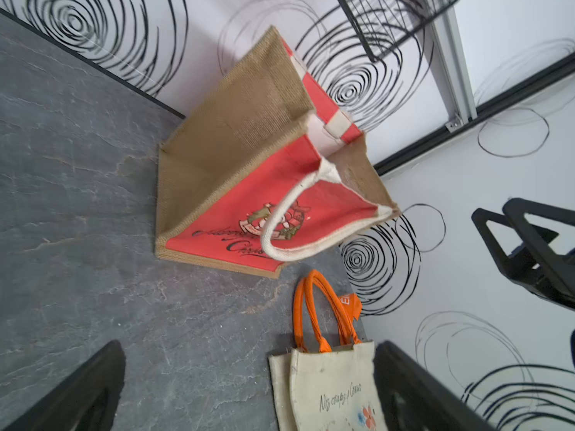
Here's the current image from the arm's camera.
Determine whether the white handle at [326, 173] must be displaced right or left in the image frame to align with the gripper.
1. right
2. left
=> 2
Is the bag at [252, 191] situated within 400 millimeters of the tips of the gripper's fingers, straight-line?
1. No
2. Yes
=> 2
